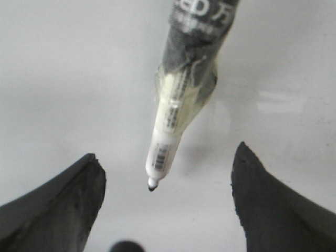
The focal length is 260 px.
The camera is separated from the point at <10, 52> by 4.9 inches.
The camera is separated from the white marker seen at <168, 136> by 4.8 inches.
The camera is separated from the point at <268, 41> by 4.6 inches.
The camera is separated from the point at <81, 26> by 4.5 inches.
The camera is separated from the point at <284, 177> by 7.2 inches.
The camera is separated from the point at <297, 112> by 5.6 inches.
